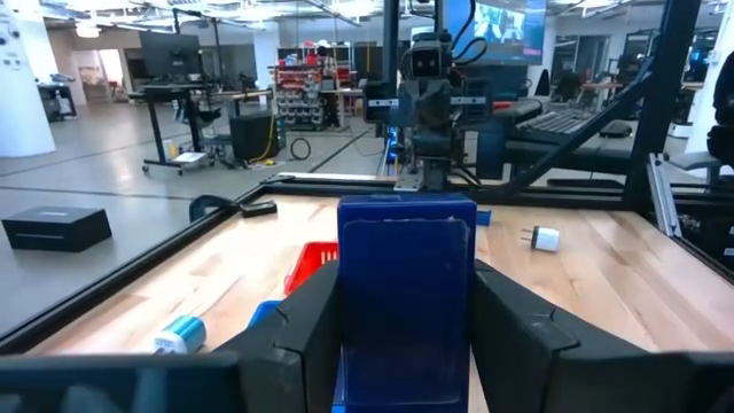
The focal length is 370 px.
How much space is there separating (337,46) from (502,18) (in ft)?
13.148

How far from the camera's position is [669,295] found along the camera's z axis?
0.421 meters

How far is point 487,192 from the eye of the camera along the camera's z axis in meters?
0.716

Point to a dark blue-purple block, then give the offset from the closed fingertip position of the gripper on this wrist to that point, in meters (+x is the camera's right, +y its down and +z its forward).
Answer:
[405,298], offset (-0.001, 0.003, -0.017)

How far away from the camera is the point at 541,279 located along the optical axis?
0.457m

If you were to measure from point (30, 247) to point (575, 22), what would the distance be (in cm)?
537.9

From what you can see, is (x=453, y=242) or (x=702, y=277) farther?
(x=702, y=277)

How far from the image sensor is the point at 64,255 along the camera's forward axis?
2.332 m

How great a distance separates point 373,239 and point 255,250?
1.610ft

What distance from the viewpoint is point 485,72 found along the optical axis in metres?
1.168

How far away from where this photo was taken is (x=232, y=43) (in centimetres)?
478.2

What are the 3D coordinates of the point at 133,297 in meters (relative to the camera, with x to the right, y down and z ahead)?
(-0.280, 0.103, 0.435)

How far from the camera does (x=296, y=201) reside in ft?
2.452

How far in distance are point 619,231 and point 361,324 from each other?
64.0 cm

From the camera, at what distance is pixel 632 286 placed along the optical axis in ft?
1.443

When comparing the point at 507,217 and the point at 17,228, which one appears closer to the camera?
the point at 507,217

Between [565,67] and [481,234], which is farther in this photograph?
[565,67]

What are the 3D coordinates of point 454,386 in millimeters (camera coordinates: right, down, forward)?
(22, 45, 95)
